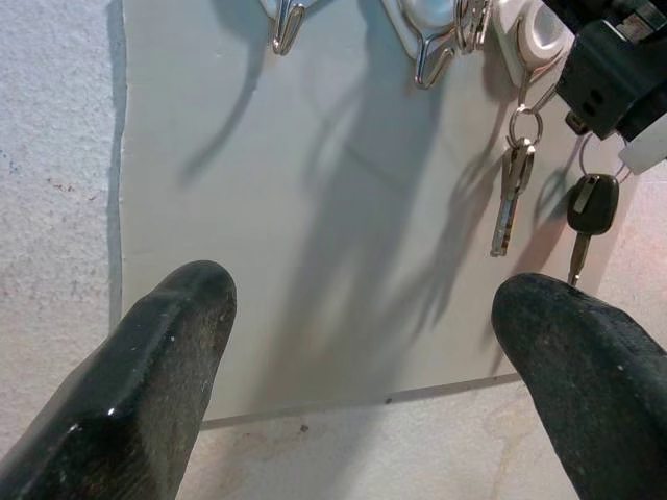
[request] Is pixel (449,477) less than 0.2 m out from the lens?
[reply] nope
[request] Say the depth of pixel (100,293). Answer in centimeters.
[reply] I'd say 17.2 cm.
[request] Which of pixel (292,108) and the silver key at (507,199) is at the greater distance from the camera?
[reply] Farther: the silver key at (507,199)
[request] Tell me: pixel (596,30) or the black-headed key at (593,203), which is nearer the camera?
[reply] Looks like pixel (596,30).
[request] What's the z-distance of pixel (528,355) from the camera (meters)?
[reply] Depth: 0.089 m.
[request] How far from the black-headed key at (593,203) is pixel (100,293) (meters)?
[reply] Roughly 0.256 m.
